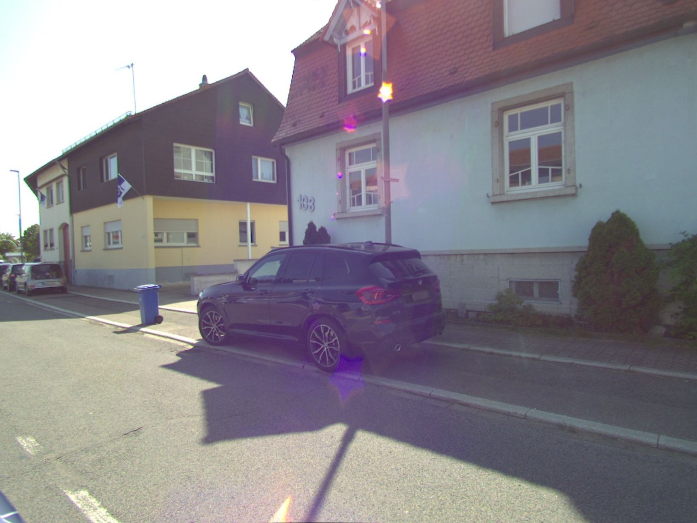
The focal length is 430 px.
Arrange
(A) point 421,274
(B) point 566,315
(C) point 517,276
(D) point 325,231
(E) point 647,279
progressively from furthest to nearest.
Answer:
(D) point 325,231 → (C) point 517,276 → (B) point 566,315 → (E) point 647,279 → (A) point 421,274

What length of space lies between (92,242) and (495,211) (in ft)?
70.7

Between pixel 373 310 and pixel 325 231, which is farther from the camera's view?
pixel 325 231

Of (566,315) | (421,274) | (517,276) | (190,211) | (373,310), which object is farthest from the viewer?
(190,211)

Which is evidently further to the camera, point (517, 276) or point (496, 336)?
point (517, 276)

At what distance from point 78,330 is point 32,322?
95.2 inches

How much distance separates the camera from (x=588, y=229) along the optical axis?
25.7 ft

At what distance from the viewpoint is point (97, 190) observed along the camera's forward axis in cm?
2170

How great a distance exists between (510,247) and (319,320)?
469 cm

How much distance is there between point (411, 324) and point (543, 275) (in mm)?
3999

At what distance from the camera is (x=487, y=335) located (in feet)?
24.2

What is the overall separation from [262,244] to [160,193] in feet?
21.4

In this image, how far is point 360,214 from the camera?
35.5 ft

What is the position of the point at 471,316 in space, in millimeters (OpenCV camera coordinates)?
(2440, 1072, 8918)

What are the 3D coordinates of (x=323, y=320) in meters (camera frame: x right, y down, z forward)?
(-0.33, 0.75, 5.65)

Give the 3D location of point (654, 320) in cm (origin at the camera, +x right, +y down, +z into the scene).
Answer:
(467, 88, 701)

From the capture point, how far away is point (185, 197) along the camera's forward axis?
19.7 metres

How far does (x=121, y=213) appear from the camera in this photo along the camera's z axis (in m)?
20.0

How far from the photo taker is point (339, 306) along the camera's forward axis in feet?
17.9

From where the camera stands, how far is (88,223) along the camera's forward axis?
22817 mm

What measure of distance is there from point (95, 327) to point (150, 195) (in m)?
9.52

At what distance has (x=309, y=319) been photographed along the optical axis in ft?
19.7

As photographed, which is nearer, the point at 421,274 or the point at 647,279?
the point at 421,274
